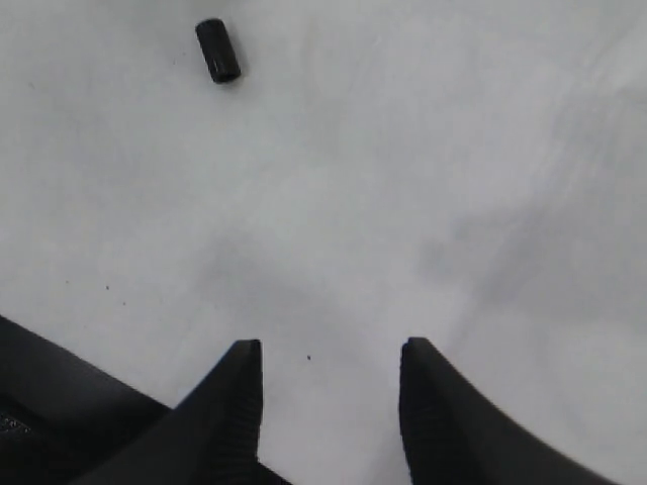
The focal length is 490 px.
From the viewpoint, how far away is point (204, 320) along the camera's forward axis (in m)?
0.302

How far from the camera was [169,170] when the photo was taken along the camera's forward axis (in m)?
0.305

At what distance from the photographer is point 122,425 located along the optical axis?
0.303 meters

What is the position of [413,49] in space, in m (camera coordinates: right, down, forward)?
(0.049, -0.103, 0.300)

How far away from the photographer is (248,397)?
9.9 centimetres

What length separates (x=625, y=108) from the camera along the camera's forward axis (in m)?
0.294

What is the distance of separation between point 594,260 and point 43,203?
331 mm

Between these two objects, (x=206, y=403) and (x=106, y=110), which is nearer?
(x=206, y=403)

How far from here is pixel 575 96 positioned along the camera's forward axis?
295 millimetres

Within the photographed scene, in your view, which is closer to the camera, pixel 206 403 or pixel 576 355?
pixel 206 403

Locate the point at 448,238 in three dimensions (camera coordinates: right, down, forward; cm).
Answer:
(7.0, 1.0, 29.7)

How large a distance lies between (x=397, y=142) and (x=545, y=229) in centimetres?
10.0

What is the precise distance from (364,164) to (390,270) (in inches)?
2.58

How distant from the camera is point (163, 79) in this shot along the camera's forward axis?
30.6 centimetres

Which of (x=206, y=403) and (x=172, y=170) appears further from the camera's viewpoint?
(x=172, y=170)

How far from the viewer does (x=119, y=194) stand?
1.003 feet

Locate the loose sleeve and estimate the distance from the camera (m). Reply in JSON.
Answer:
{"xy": [217, 51], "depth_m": 0.289}

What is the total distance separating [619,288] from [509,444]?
0.259m
